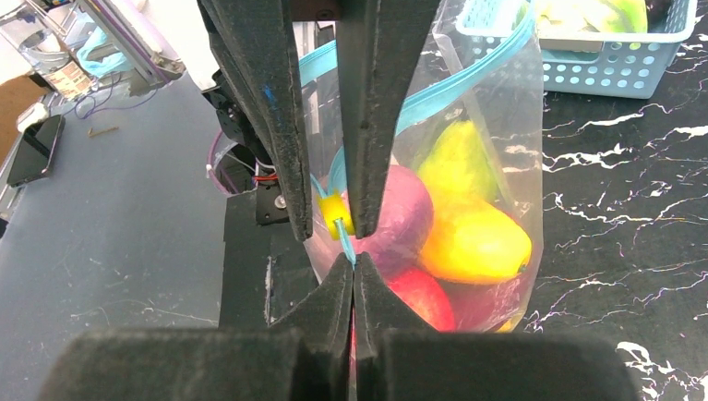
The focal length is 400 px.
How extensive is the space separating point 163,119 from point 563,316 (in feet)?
2.017

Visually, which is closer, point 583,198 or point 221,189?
point 583,198

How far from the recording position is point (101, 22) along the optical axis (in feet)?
2.049

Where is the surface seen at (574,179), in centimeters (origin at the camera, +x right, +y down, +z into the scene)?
(21.5, -2.0, 38.5)

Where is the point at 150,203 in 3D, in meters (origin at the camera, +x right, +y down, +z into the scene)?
(-0.275, 0.005, 0.541)

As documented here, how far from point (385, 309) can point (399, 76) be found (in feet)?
0.188

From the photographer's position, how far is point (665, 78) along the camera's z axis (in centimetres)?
42.0

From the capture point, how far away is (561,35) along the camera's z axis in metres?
0.378

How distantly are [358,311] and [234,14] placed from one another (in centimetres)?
7.1

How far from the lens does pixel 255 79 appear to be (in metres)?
0.095

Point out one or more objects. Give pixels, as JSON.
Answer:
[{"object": "red apple", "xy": [426, 298]}, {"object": "green-yellow pear", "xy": [456, 158]}]

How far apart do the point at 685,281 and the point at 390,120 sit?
0.335m

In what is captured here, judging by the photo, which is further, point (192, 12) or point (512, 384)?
point (192, 12)

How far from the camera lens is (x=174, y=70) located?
2.329ft

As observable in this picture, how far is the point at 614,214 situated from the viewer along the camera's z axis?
0.355 meters

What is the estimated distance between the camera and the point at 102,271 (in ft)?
1.632

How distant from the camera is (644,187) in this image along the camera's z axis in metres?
0.361

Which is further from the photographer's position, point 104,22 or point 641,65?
point 104,22
